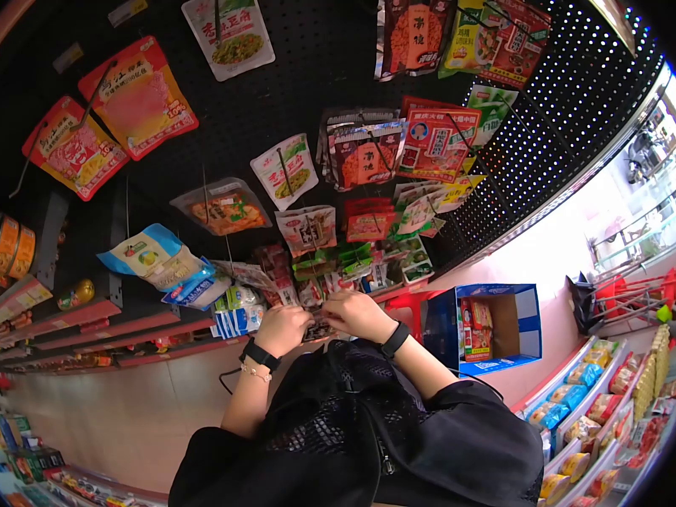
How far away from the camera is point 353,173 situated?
47.6 cm

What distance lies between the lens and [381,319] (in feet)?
1.307

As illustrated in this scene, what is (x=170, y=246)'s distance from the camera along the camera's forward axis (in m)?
0.374

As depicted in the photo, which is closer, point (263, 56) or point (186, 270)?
point (263, 56)

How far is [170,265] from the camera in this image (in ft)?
1.323

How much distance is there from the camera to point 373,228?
688mm

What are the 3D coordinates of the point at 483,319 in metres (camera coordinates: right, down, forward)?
(0.518, 0.229, 0.793)

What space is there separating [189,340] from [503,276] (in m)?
1.778

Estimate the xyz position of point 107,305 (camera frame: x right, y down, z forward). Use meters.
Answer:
(-0.433, 0.100, 0.340)

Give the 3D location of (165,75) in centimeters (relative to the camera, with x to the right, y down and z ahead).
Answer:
(-19.4, -21.0, 19.9)

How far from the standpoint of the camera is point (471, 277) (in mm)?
1336

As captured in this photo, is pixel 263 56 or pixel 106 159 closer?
pixel 106 159

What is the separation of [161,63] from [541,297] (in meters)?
2.098

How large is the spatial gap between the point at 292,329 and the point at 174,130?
0.344 m

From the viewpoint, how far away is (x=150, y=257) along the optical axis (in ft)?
1.199

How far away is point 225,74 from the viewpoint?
0.306 metres

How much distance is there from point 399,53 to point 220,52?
26.2 cm

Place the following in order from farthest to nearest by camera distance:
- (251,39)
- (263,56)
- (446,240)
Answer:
(446,240), (263,56), (251,39)

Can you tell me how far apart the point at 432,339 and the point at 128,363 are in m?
1.627

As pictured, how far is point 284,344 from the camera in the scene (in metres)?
0.376

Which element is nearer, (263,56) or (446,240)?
(263,56)

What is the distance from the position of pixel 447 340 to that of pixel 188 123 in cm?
72.7

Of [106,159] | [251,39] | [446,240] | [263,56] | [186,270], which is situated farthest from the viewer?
[446,240]
